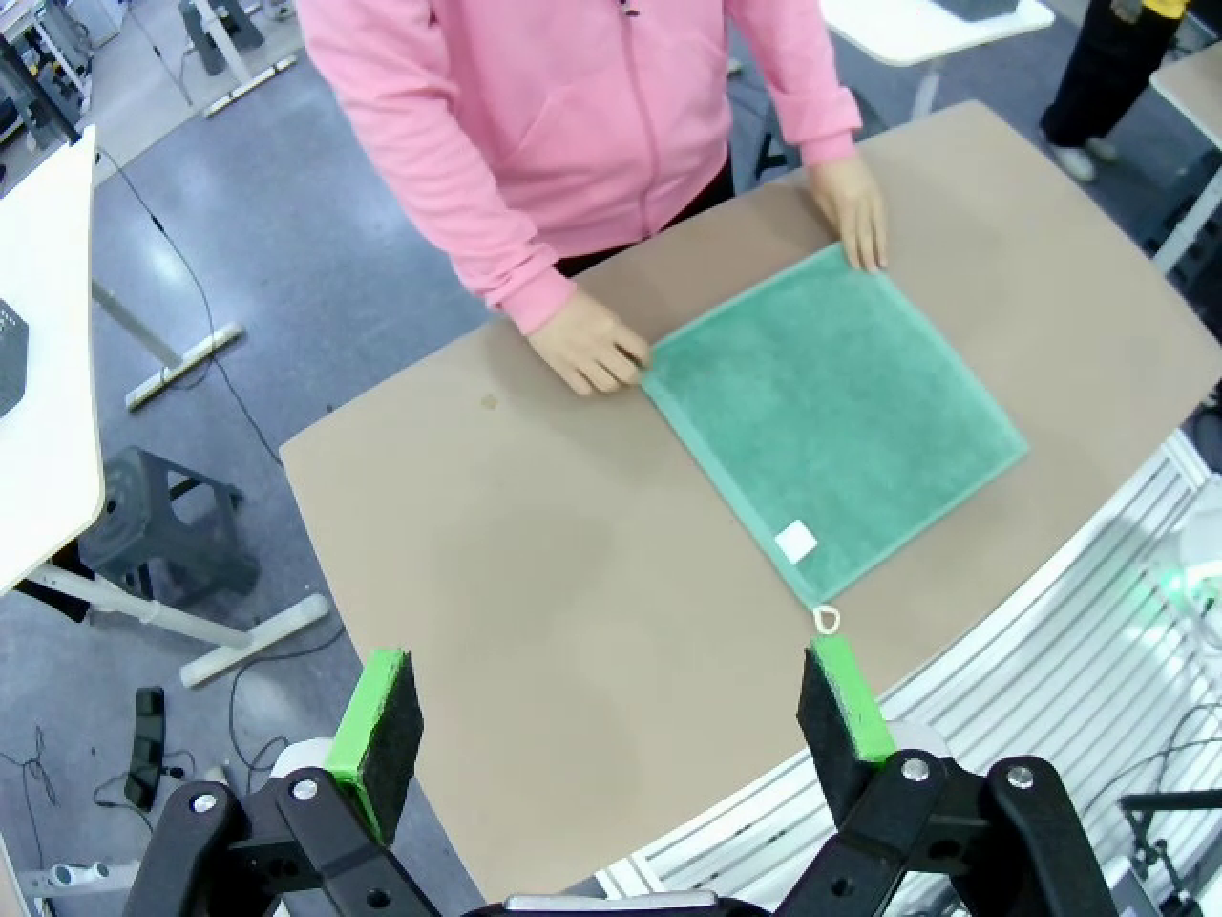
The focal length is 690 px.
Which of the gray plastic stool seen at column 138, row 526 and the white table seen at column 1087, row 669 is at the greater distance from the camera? The gray plastic stool.
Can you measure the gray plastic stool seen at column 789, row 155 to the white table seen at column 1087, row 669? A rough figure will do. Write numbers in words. One hundred thirty-six centimetres.
